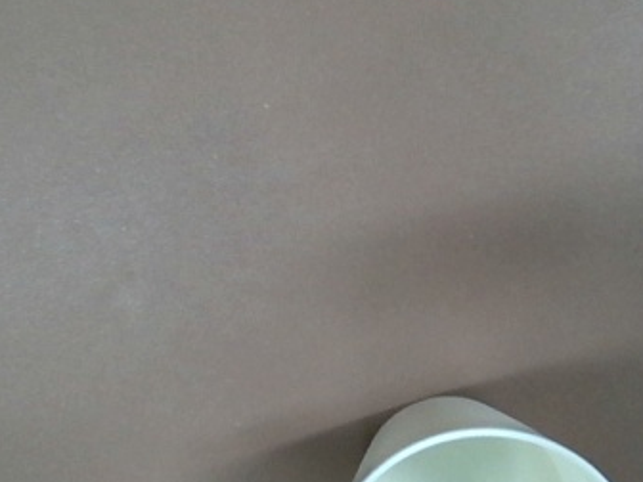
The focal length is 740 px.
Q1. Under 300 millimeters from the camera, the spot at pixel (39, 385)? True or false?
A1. True

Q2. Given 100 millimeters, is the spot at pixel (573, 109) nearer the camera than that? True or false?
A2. False

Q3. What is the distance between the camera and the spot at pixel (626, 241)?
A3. 247 millimeters

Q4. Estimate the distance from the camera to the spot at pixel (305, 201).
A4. 253 millimeters

